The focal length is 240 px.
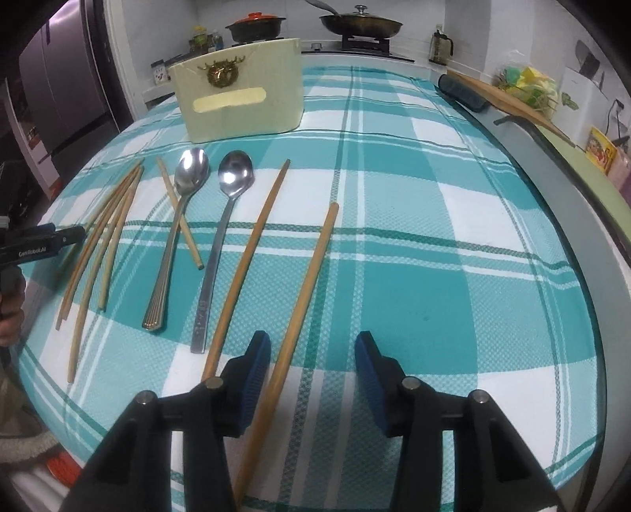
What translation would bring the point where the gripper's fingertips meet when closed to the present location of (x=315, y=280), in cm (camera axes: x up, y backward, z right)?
(3.2, -1.6, 0.1)

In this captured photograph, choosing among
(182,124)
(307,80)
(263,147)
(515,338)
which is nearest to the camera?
(515,338)

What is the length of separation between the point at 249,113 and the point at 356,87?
0.31m

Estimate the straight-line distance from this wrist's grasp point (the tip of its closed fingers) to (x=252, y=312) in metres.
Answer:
0.04

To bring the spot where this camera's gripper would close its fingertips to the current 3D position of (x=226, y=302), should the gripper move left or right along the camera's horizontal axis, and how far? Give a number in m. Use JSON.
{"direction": "left", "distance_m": 0.051}

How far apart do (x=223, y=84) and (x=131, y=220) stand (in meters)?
0.18

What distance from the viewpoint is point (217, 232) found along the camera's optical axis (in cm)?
17.1

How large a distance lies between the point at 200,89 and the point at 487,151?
391 mm

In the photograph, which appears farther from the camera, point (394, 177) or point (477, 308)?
point (394, 177)

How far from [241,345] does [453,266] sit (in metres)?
0.14

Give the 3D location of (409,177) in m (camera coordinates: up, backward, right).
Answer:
(0.090, -0.202, 0.092)

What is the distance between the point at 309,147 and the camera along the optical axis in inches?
9.32

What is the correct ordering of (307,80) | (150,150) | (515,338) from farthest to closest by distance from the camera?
(307,80) > (150,150) > (515,338)

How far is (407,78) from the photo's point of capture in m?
0.49

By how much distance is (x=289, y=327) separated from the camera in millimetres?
127

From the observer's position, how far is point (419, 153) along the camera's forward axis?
22.8 cm

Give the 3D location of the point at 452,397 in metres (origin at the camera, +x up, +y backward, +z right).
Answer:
(-0.045, -0.067, 0.051)

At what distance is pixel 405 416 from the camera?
0.06m

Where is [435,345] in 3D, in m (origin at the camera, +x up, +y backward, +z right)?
(-0.041, -0.117, 0.068)

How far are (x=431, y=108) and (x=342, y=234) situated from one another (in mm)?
387

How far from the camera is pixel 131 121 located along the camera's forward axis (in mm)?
601

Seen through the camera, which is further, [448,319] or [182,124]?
[182,124]

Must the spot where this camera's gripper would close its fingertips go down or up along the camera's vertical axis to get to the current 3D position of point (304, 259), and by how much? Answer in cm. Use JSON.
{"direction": "up", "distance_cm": 4.5}

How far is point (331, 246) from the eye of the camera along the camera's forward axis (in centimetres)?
15.9

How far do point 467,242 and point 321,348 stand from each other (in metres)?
0.13

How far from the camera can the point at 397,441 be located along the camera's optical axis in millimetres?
91

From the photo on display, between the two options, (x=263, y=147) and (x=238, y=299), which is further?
(x=263, y=147)
